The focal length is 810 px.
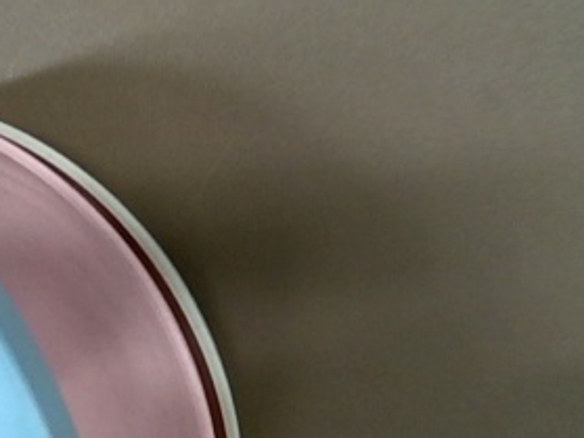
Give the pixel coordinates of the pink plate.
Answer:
(93, 361)

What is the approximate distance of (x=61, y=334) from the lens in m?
0.204

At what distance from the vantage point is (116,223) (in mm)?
204

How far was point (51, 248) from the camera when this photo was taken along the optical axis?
20.4 centimetres

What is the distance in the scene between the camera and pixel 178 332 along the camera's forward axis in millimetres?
199

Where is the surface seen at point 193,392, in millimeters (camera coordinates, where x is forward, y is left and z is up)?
(199, 25, -44)

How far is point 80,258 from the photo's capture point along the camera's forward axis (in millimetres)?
203

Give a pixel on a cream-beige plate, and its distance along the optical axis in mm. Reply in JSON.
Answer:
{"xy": [204, 361], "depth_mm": 201}

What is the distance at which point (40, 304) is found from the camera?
0.671 ft

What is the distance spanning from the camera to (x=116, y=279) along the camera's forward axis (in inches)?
7.92

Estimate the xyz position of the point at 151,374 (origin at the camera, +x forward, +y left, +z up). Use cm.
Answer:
(20.1, 3.6, -3.9)

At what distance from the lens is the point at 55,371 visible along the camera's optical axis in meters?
0.204
